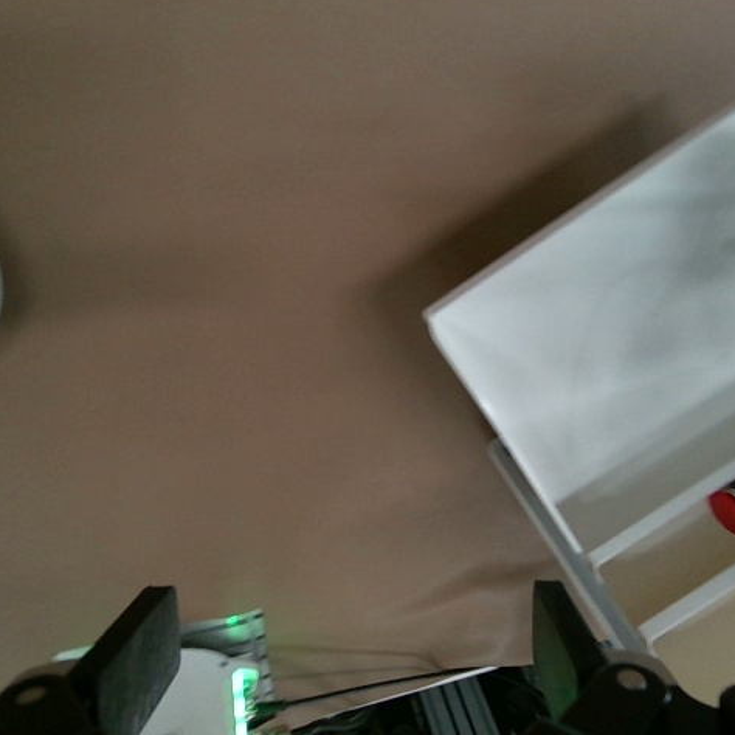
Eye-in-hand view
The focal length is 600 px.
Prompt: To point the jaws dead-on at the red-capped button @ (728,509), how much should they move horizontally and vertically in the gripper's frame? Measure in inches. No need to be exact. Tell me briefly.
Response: The gripper should go 10 inches right and 3 inches down.

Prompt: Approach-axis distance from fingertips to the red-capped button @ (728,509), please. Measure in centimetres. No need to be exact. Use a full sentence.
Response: The approach depth from the fingertips to the red-capped button @ (728,509) is about 28 centimetres.

